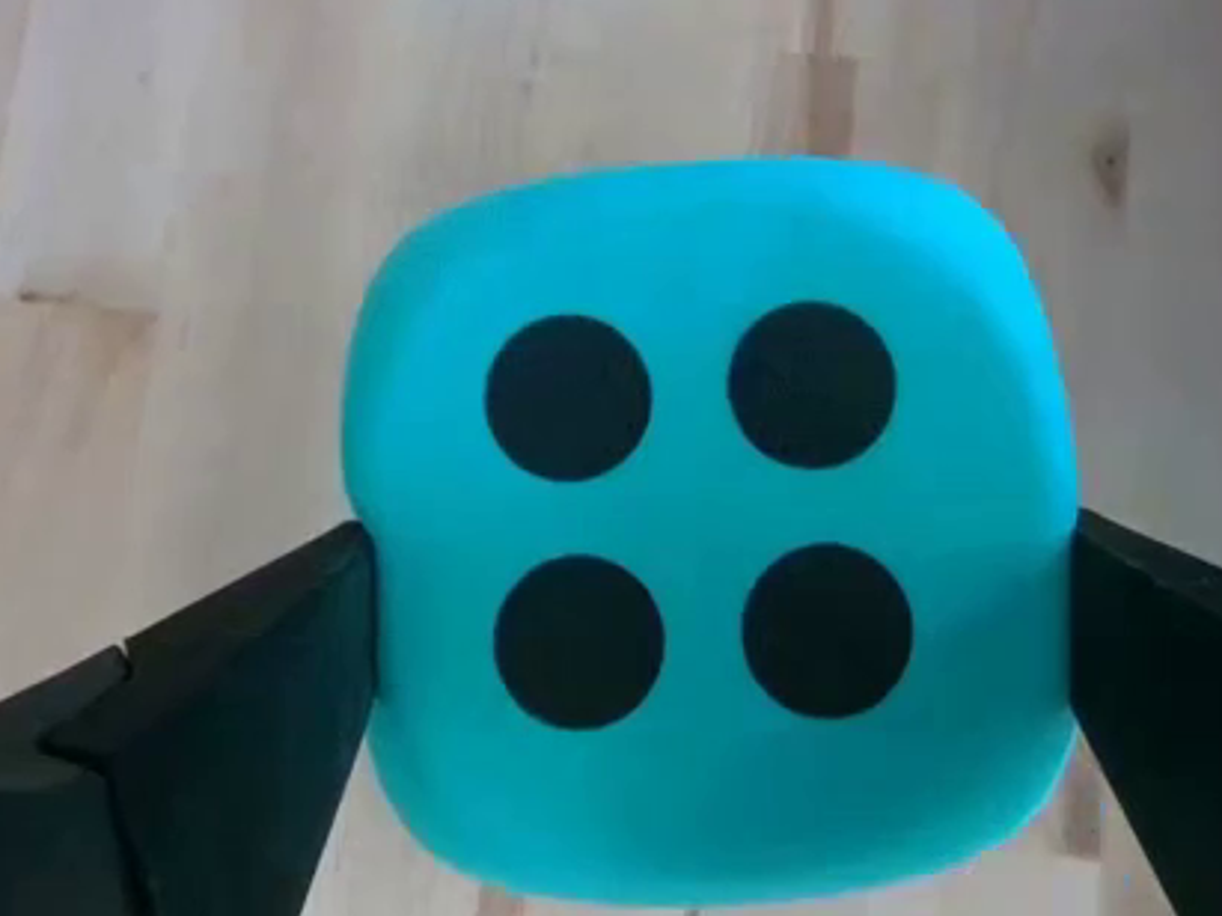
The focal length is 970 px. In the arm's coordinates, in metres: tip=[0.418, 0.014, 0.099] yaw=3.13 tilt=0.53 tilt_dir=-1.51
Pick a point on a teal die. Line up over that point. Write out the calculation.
Teal die: at (709, 590)
Where the gripper would land: (738, 568)
Gap right in the image ≈ -0.004 m
Gap up in the image ≈ -0.002 m
Image right, in the arm's axes = (cos(yaw), sin(yaw)) = (cos(3.13), sin(3.13)) = (-1.000, 0.012)
Image up, in the arm's axes = (-sin(yaw), cos(yaw)) = (-0.012, -1.000)
Move = gap right · image right + gap up · image up = -0.004 · (-1.000, 0.012) + (-0.002) · (-0.012, -1.000) = (0.004, 0.002) m
Target = tip + move = (0.418, 0.014) + (0.004, 0.002) = (0.422, 0.016) m
Distance to move = √(0.004² + 0.002²) = 0.004 m
Lined up before the move (within 0.02 m)? 0.004 < 0.02, so yes
